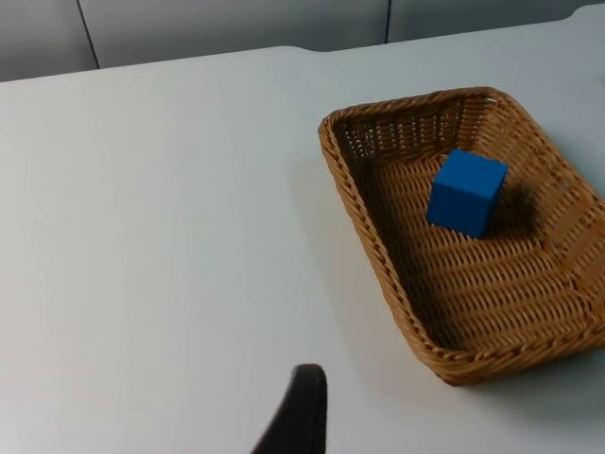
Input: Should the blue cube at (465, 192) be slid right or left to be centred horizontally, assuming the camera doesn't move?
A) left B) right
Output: A
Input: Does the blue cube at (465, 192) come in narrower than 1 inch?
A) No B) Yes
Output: A
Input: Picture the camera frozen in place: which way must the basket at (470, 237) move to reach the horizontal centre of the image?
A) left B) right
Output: A
